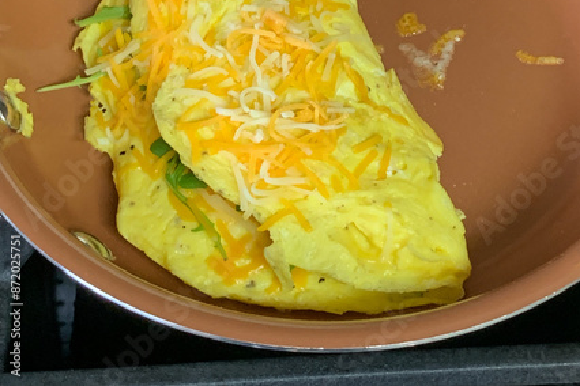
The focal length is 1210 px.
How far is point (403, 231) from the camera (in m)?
0.41
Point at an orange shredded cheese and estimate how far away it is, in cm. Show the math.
Pixel: (538, 59)
Opposite edges: (515, 55), (562, 63)
Size in the image = √((562 − 515)² + (63 − 55)²) = 48 px
Physical size ≈ 1.9 cm
Distance = focal length × physical size ÷ size in the image = 1210 × 1.9 ÷ 48 = 47.9 cm
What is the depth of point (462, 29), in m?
0.48
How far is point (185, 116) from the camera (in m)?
0.42
